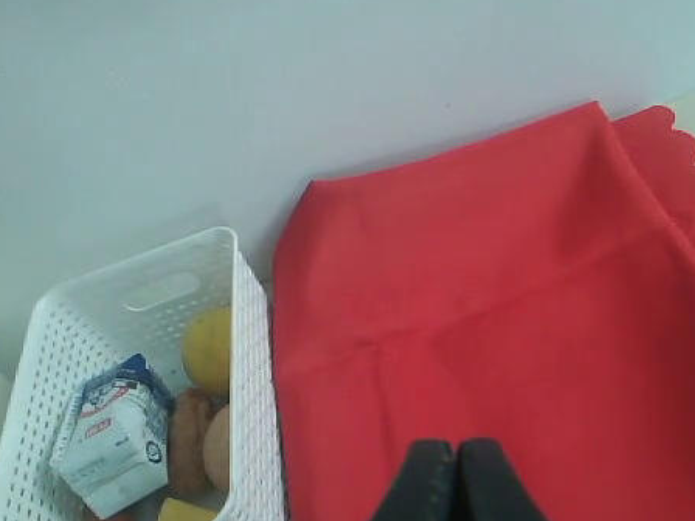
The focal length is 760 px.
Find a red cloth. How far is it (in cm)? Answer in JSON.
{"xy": [548, 289], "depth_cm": 49.0}
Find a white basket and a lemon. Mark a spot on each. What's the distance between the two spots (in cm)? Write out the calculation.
White basket: pixel (134, 306), depth: about 53.1 cm
Lemon: pixel (207, 348), depth: about 48.5 cm
Difference across the image: about 6.9 cm
Depth difference = 53.1 - 48.5 = 4.6 cm
Straight-line distance = sqrt(difference across the image^2 + depth difference^2) = sqrt(6.9^2 + 4.6^2) = 8.3 cm
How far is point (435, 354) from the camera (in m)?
0.486
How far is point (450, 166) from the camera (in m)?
0.535
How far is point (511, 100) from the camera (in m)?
0.539
